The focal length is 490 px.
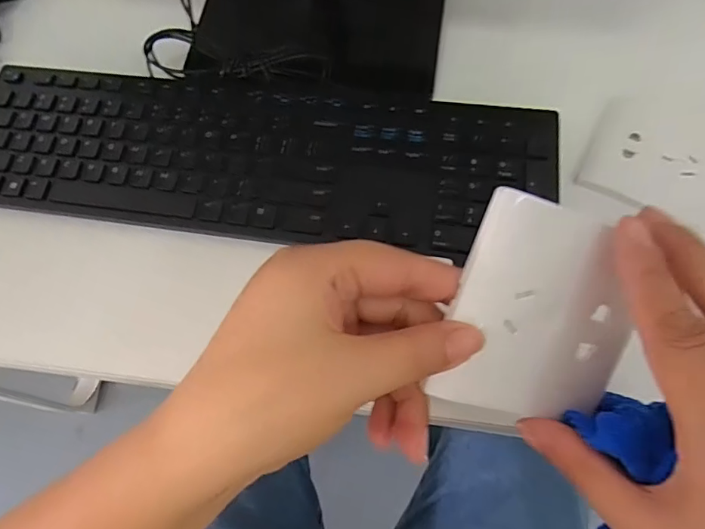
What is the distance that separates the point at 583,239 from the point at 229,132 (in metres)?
0.254

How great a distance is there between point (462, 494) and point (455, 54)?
39.5cm

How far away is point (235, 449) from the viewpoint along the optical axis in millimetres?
167

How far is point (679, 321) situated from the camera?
0.174m

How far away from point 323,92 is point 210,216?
0.128m

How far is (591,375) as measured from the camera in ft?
0.720

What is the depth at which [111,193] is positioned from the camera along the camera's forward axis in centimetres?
33.1

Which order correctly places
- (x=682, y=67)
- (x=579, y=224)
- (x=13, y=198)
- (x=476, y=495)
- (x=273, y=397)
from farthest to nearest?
1. (x=476, y=495)
2. (x=682, y=67)
3. (x=13, y=198)
4. (x=579, y=224)
5. (x=273, y=397)

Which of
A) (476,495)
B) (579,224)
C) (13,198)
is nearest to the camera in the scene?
(579,224)

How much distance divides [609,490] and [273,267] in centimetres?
14.8

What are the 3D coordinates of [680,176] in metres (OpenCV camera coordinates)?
(0.224, -0.060, 0.358)

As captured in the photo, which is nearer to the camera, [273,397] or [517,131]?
[273,397]

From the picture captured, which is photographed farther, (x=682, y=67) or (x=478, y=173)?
(x=682, y=67)

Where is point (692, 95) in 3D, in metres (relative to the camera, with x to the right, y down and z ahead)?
(0.243, -0.121, 0.375)

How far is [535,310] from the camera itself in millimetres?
199

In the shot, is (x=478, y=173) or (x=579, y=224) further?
(x=478, y=173)

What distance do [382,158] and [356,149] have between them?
20 millimetres

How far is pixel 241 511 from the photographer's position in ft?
1.472

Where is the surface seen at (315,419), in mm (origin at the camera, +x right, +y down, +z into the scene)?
(-13, 55, 171)

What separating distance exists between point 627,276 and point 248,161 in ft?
0.805

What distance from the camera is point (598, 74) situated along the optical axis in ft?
1.307

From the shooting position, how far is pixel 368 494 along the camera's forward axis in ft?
2.655

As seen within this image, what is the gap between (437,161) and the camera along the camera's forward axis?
0.342 m
